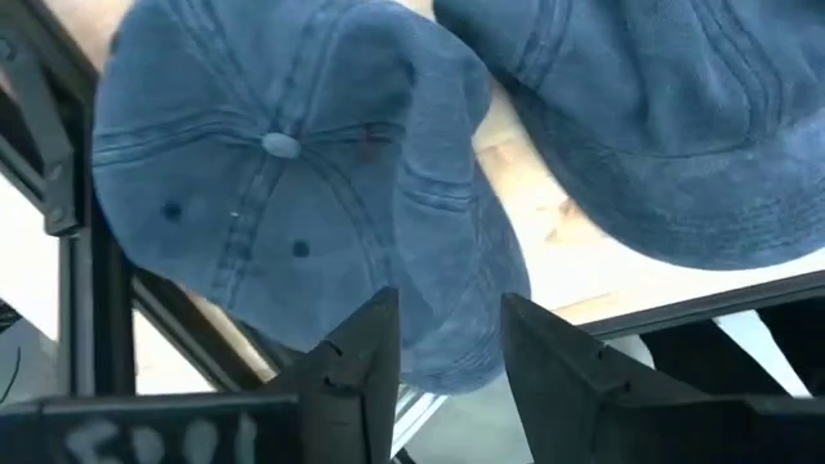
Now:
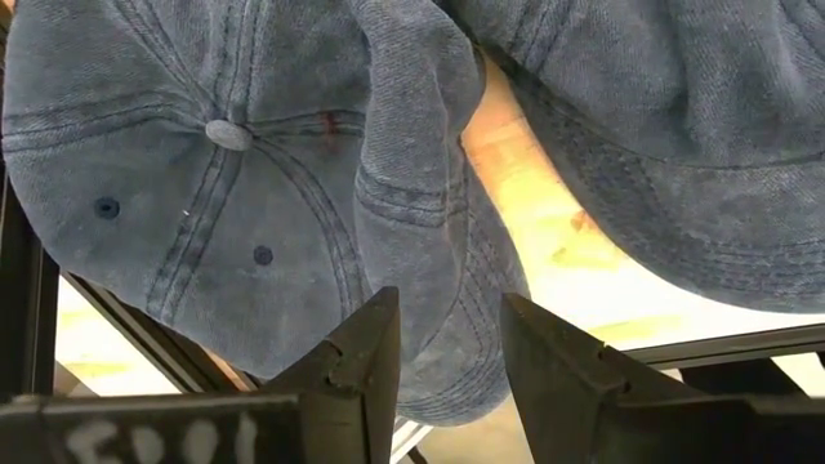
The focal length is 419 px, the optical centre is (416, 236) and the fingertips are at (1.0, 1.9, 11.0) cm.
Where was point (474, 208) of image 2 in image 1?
[483, 198]
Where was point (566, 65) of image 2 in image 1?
[558, 83]
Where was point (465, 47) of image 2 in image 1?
[484, 72]
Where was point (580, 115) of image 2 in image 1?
[568, 120]
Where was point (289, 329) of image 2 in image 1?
[326, 306]
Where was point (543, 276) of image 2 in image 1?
[538, 252]
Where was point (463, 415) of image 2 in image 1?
[475, 382]
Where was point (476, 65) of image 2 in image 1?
[488, 85]
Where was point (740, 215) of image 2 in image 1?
[691, 193]
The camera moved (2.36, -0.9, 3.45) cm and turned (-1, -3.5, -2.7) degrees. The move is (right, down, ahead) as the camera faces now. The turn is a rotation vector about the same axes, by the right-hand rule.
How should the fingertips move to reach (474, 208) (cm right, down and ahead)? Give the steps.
Match in image 1: (483, 198)
Lens distortion: small
Corrected for the turn = (483, 198) rotated by (1, 3.5, 2.7) degrees = (512, 194)
Parallax in x = 512 - 474 = 38 px
Pixels from centre = 512 - 416 = 96 px
Depth = (focal length · move right - pixels from centre · move ahead) / parallax = (419 · 2.36 - 96 · 3.45) / 38 = (988.84 - 331.2) / 38 = 657.64 / 38 = 17.3 cm
Right of the camera = (x - centre x) · depth / focal length = (474 - 416) · 17.3 / 419 = 2.4 cm
Down from the camera = (y - centre y) · depth / focal length = (208 - 236) · 17.3 / 419 = -1.2 cm
Offset = (right, down, depth) - fingertips = (2.4, -1.2, 17.3) - (1.0, 1.9, 11.0) = (1.4, -3.1, 6.3) cm
If I closed now, would that point be between the fingertips? no
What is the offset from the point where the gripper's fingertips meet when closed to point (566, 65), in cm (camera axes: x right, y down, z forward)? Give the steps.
Match in image 1: (558, 83)
Lens distortion: small
Corrected for the turn = (558, 83) rotated by (1, 3.5, 2.7) degrees = (596, 79)
Parallax in x = 596 - 566 = 30 px
Pixels from centre = 596 - 416 = 180 px
Depth = (focal length · move right - pixels from centre · move ahead) / parallax = (419 · 2.36 - 180 · 3.45) / 30 = (988.84 - 621) / 30 = 367.84 / 30 = 12.3 cm
Right of the camera = (x - centre x) · depth / focal length = (566 - 416) · 12.3 / 419 = 4.4 cm
Down from the camera = (y - centre y) · depth / focal length = (65 - 236) · 12.3 / 419 = -5.0 cm
Offset = (right, down, depth) - fingertips = (4.4, -5.0, 12.3) - (1.0, 1.9, 11.0) = (3.4, -6.9, 1.3) cm
If I closed now, would that point be between the fingertips? no
